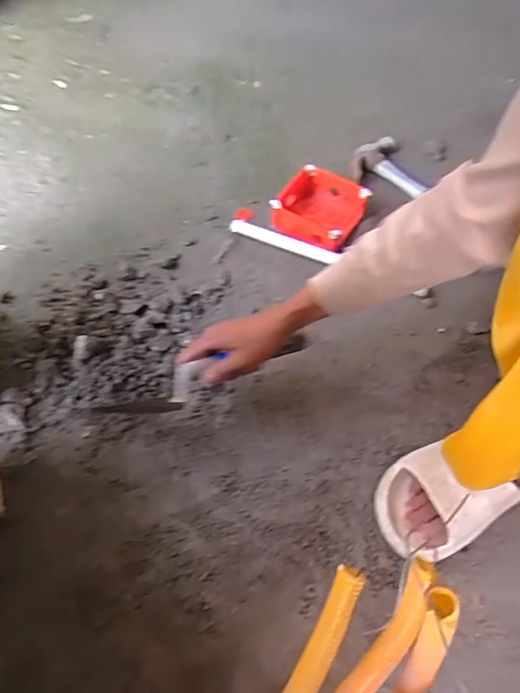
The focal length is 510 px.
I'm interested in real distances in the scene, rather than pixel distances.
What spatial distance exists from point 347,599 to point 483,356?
1.631 feet

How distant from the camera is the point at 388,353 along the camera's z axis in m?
0.740

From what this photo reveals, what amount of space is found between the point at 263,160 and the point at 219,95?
200 millimetres

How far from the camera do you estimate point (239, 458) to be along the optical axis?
66.3 centimetres

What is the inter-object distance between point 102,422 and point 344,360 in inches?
13.75

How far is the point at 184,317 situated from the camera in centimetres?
76.7

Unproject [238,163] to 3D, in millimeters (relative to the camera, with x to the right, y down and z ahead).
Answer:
(-39, -332, 923)

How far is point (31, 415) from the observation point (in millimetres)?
687

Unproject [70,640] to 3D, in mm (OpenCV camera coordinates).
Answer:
(-200, 312, 541)

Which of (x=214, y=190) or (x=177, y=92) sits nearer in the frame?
(x=214, y=190)

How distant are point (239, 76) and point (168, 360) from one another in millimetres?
667

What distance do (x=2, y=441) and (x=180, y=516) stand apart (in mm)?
258

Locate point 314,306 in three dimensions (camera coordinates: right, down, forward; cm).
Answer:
(6.1, -4.5, 57.1)

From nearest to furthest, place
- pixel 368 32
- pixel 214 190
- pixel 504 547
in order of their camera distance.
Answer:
pixel 504 547, pixel 214 190, pixel 368 32

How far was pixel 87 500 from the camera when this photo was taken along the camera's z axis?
24.86 inches

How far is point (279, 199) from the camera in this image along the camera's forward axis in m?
0.832

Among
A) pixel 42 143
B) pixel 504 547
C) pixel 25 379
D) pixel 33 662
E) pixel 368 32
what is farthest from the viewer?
pixel 368 32

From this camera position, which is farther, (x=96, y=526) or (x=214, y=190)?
(x=214, y=190)

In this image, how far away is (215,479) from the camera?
0.647 metres

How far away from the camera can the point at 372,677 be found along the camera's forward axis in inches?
14.34

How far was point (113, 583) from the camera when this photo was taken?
0.580m

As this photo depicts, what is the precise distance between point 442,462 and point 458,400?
0.480 ft

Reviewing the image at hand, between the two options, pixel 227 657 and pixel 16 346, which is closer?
pixel 227 657
